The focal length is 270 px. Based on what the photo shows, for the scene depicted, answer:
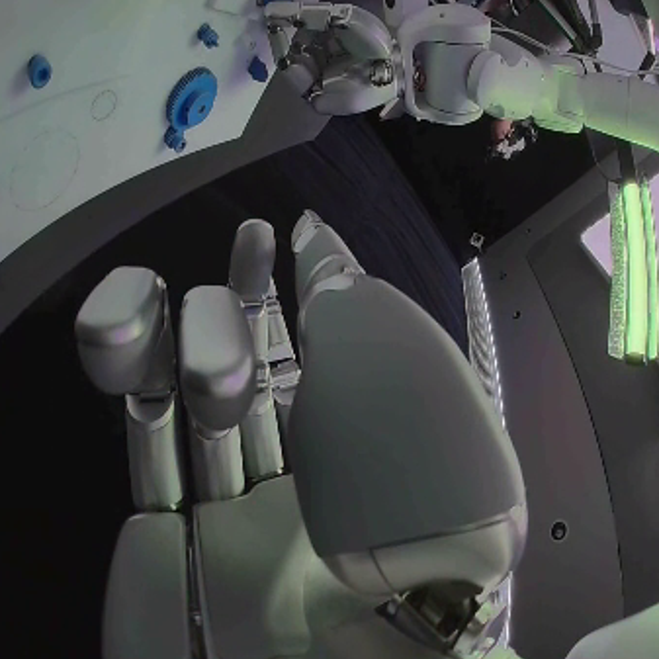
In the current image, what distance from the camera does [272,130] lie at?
45.8 centimetres

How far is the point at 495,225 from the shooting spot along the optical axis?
2.352 meters

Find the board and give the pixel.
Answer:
[4,171]

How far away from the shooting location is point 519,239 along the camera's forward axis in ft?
6.983

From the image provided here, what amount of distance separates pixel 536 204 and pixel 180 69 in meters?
3.111

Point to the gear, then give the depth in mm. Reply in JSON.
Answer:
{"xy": [190, 100], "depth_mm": 197}

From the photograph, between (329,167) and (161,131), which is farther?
(329,167)

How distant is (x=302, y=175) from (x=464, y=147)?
1.920 meters

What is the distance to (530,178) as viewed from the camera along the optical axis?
80.08 inches

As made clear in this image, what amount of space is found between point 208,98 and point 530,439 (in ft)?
5.506

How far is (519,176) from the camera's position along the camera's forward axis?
2066 millimetres

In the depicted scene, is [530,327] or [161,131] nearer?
[161,131]

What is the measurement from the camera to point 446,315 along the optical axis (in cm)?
186.8

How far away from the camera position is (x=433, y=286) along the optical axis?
1.871 meters

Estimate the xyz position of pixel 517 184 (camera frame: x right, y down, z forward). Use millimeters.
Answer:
(1900, -1151, 2105)

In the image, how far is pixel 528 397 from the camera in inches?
50.82

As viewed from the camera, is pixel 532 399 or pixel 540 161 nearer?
pixel 532 399

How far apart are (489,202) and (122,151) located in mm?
2929

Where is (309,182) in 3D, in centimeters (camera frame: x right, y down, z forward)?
(-9.3, -56.5, 118.9)
